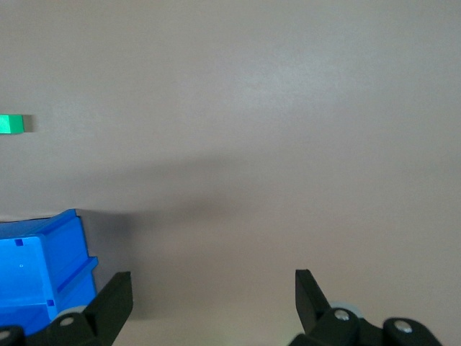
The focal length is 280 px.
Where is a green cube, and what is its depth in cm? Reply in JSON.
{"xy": [11, 124], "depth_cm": 54.2}
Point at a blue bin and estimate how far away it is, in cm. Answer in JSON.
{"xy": [47, 266], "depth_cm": 47.5}
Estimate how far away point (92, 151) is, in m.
0.579
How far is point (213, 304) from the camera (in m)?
0.643
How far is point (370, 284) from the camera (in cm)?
61.6
